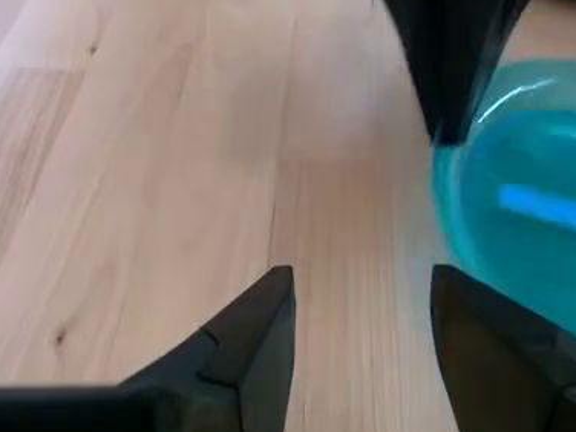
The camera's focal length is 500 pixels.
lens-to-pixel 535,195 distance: 189 millimeters.
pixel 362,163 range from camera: 205 millimeters.
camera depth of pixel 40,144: 208 millimeters.
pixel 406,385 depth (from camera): 154 millimeters.
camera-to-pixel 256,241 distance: 183 millimeters.
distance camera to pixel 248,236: 184 millimeters.
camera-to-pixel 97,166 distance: 202 millimeters.
